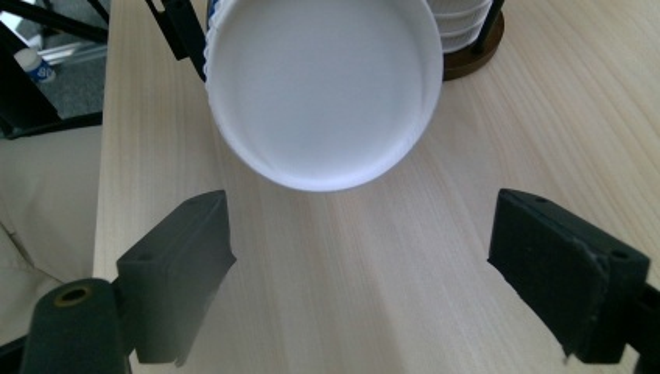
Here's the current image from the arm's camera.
Tell me: the spot at (330, 299) or the spot at (276, 31), which is nearer the camera?
The spot at (276, 31).
What is the depth value of the spot at (299, 78)?
Around 82 mm.
depth from camera for the spot at (117, 161)
Around 237 mm.
From where the camera is, is the spot at (491, 229) the more distant one compared to the spot at (315, 109)?
Yes.
is the spot at (435, 229) further away than 400 mm from cam
No.
The spot at (315, 109) is how far from the spot at (435, 229)?
Around 142 mm.
